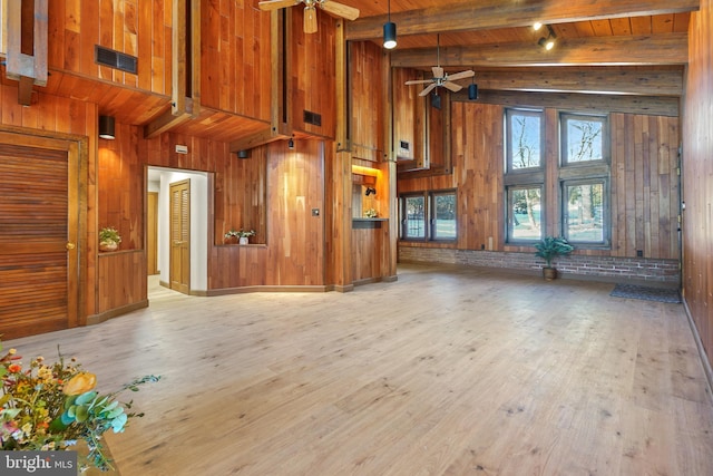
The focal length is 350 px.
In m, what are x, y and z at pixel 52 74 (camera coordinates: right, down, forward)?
(-2.85, -1.54, 3.33)

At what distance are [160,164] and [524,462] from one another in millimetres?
5588

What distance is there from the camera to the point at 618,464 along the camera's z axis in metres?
1.69

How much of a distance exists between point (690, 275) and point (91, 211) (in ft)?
23.7

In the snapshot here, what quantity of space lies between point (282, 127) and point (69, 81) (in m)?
2.45

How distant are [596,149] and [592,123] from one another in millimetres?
572

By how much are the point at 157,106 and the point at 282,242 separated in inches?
109

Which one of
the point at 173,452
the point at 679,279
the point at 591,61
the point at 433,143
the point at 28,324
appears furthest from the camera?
the point at 433,143

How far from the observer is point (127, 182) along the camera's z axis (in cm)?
488

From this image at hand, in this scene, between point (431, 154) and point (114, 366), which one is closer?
point (114, 366)

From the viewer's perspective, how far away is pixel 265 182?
6.22 metres

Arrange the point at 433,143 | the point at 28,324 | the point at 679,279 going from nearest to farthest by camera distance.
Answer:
the point at 28,324 < the point at 679,279 < the point at 433,143

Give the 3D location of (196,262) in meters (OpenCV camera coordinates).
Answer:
(-2.70, 0.41, 5.99)

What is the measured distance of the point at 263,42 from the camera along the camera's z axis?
502 centimetres

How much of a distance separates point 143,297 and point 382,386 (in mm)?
4147

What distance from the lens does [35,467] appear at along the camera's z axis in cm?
71

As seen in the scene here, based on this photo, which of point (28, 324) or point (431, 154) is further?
point (431, 154)

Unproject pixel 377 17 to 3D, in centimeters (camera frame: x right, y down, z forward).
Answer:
(34, -360, 579)

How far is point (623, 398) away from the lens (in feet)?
7.64

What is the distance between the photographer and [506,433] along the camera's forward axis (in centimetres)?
194

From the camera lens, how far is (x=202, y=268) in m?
5.91

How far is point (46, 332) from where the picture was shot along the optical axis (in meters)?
3.85

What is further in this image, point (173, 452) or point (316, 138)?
point (316, 138)
